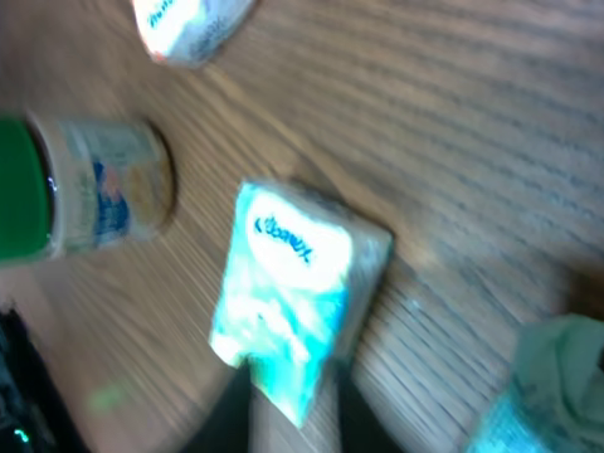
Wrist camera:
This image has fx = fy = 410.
Gripper-to-small Kleenex pack alignment offset, please. Measure in millimeters. Reply in plain English.
Answer:
Pointing the fingers straight at the small Kleenex pack calls for a shift of 2 millimetres right and 10 millimetres up.
left or right to line up w/ the packet at <184, 25>? Reply in plain English.
Answer:
Horizontally, the packet at <184, 25> is offset from the gripper to the left.
Looking through the wrist camera, do I go up or down to face the packet at <184, 25> head-on? Reply in plain English.
Answer:
In image space, the end effector points at the packet at <184, 25> after moving up.
Along the gripper's forward direction, how far do the fingertips have left to the small Kleenex pack (millimeters)? Reply in plain English.
Answer:
The approach depth from the fingertips to the small Kleenex pack is about 42 millimetres.
Would the gripper still be short of the packet at <184, 25> after advancing 60 millimetres in the direction it points? (yes/no)
Answer:
yes
